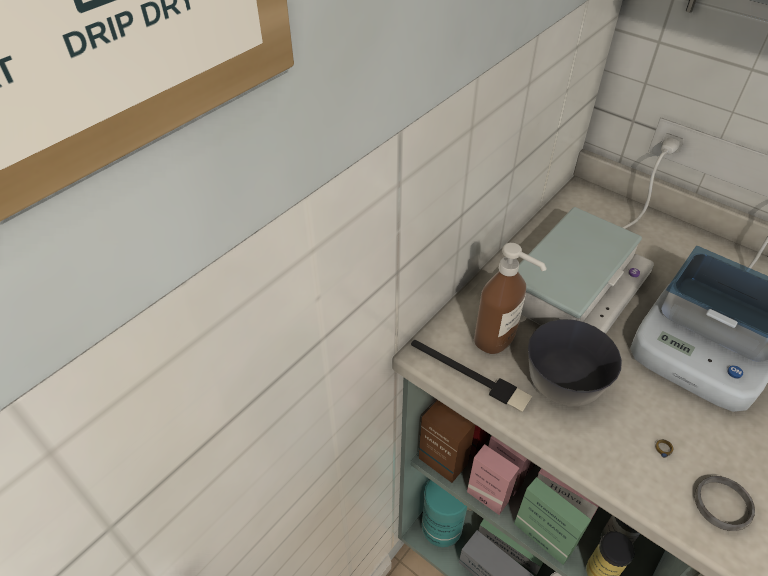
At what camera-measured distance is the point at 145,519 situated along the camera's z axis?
0.643 meters

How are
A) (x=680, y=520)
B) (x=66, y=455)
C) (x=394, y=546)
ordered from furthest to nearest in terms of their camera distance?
1. (x=394, y=546)
2. (x=680, y=520)
3. (x=66, y=455)

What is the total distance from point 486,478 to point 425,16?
2.707ft

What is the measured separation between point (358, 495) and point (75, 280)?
0.828m

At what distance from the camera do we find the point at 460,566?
4.868 ft

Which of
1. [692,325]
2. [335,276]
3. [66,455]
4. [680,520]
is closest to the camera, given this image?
[66,455]

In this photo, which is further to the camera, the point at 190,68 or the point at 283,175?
the point at 283,175

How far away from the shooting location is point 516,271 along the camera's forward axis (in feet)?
2.845

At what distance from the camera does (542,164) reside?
110.0 centimetres

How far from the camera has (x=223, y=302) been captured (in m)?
0.579

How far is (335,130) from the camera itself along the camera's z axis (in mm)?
593

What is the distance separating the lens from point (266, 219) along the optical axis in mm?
574

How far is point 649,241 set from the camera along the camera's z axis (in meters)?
1.142

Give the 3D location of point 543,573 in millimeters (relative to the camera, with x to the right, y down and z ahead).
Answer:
(378, 676, 1472)

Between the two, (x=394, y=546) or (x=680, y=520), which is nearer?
(x=680, y=520)

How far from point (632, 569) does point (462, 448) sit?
37.1 centimetres

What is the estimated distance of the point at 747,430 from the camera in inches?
34.37

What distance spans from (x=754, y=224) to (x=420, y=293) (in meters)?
0.627

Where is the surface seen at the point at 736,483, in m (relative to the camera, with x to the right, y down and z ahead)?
(0.457, 0.254, 0.806)

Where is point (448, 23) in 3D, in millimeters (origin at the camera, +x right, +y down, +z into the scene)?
(68, -281, 660)

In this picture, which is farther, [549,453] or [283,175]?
[549,453]

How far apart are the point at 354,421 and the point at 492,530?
0.678 m

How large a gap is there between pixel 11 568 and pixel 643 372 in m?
0.828
